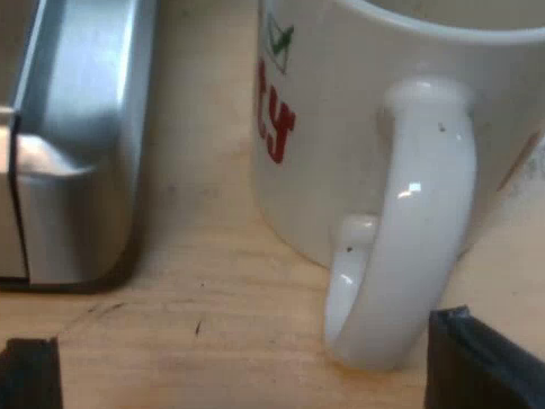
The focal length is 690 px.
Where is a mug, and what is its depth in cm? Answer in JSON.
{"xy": [346, 106], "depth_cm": 15.5}
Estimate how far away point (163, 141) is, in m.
0.24
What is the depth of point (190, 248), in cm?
21.7
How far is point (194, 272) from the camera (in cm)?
21.2
